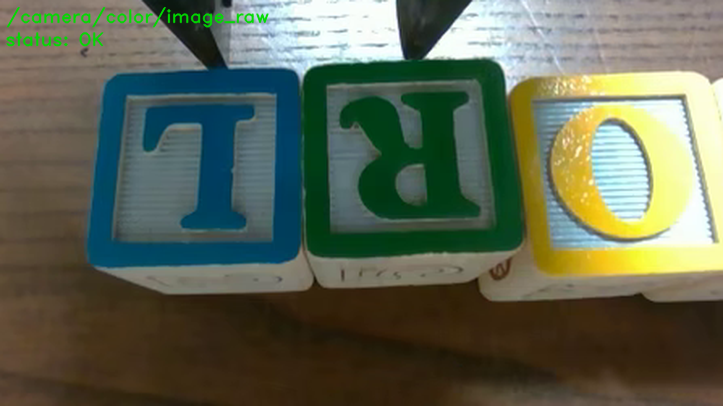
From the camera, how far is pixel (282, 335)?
about 0.097 m
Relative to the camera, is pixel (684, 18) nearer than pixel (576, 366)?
no
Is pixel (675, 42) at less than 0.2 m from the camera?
yes
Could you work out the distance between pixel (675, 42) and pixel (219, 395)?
about 0.118 m
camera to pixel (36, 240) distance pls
about 0.100 m
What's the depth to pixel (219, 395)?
about 0.094 m
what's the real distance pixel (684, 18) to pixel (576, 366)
about 0.079 m
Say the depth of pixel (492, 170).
about 0.074 m
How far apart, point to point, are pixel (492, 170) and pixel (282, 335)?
about 0.050 m
